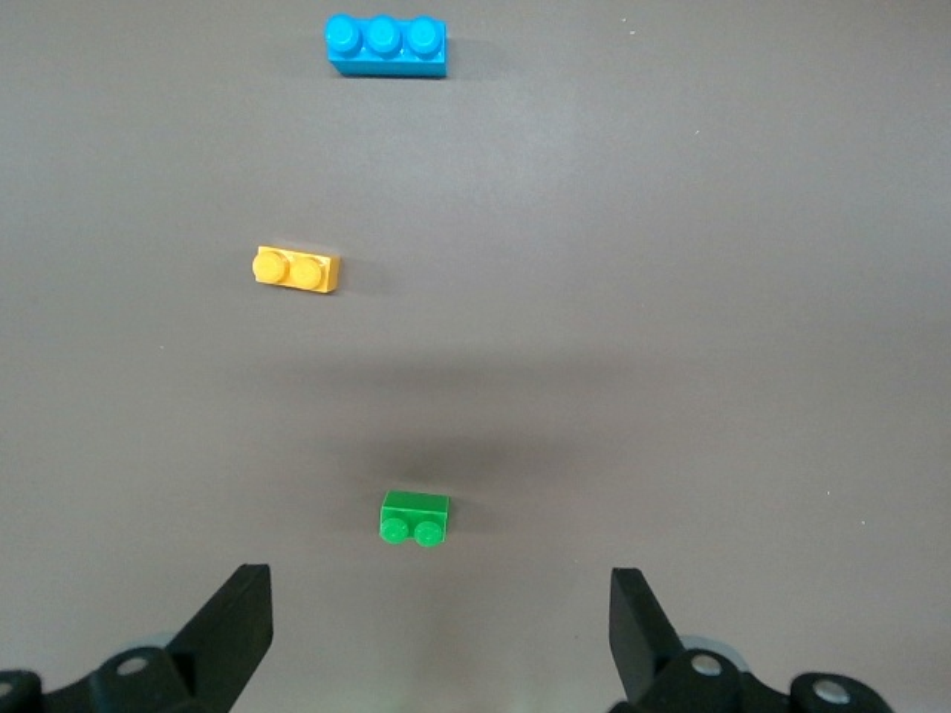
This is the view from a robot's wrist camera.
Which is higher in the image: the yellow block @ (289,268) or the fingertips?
the yellow block @ (289,268)
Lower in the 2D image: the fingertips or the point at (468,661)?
the point at (468,661)
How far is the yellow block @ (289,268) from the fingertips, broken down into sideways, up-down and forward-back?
15.5 cm to the left, 11.4 cm up, 34.1 cm forward
